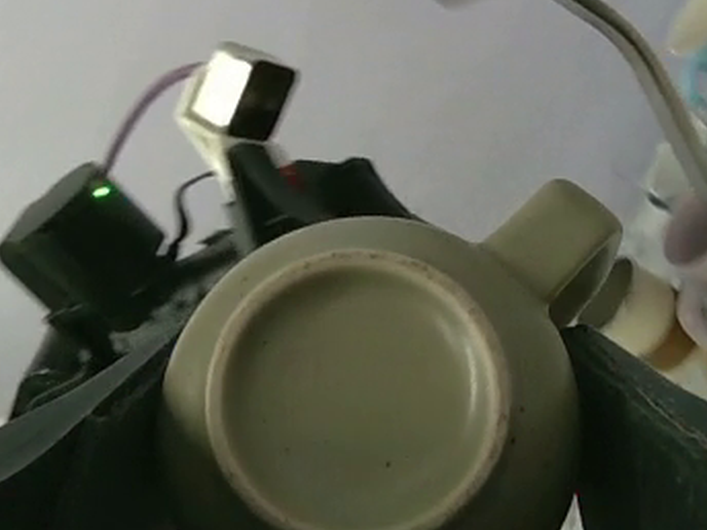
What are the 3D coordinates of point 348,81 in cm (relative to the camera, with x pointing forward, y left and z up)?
(82.2, 0.5, 18.9)

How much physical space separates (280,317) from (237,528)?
0.090 ft

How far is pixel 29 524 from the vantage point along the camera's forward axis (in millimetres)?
75

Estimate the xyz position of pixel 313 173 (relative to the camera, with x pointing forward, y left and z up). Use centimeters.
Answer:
(41.1, 2.0, 4.7)

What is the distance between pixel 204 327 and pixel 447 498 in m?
0.04

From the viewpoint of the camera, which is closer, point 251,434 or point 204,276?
point 251,434

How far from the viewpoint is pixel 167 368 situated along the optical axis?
11.7 centimetres

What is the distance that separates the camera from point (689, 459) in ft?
0.27

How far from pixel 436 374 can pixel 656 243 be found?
2.397ft

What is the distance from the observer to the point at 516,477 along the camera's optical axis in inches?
4.08

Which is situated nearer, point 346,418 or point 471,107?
point 346,418

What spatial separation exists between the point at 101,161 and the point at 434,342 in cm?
77.2

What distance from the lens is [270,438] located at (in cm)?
10.4

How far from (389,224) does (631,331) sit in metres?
0.55

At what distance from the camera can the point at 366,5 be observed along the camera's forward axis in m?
0.81

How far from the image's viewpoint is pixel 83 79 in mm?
801

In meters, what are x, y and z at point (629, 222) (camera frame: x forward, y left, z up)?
(0.853, -0.297, 0.045)

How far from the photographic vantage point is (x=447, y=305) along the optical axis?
4.21 inches

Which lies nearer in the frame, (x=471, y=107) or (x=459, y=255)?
(x=459, y=255)

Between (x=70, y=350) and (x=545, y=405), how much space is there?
0.37m

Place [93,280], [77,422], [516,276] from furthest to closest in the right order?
[93,280] > [516,276] > [77,422]

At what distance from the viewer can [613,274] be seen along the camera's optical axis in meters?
0.66

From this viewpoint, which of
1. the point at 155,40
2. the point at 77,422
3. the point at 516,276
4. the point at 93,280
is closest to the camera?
the point at 77,422
